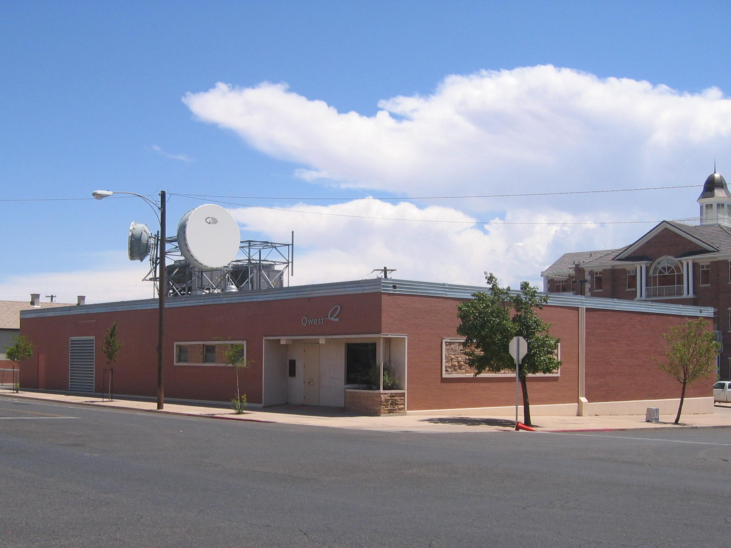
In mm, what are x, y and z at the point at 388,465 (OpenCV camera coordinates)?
(409, 3405, 12914)

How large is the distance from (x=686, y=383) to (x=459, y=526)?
82.5 ft

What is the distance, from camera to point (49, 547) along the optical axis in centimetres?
720

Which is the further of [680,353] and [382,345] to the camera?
[680,353]

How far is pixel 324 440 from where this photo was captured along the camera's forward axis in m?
17.0

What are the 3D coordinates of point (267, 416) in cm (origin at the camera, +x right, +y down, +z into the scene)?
(-332, 484, 2464)

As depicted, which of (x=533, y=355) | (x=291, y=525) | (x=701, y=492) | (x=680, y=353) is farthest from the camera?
(x=680, y=353)

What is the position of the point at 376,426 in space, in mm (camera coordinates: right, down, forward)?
(339, 4530, 21609)

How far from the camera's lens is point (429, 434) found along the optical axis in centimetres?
2006

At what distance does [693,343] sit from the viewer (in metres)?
29.5

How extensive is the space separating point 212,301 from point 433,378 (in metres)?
10.7

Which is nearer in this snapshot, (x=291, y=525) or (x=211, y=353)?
(x=291, y=525)

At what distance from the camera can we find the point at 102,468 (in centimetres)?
1198

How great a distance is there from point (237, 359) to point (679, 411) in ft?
59.0

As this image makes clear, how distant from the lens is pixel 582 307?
30.9m

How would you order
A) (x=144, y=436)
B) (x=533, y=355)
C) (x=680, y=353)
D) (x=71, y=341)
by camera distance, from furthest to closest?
(x=71, y=341), (x=680, y=353), (x=533, y=355), (x=144, y=436)

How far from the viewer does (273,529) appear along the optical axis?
7895mm

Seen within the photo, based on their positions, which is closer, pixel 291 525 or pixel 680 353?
pixel 291 525

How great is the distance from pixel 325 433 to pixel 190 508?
1009 centimetres

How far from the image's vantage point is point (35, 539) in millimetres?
7504

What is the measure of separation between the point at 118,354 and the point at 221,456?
2484cm

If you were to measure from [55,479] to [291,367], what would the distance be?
1815cm

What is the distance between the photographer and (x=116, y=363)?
120ft
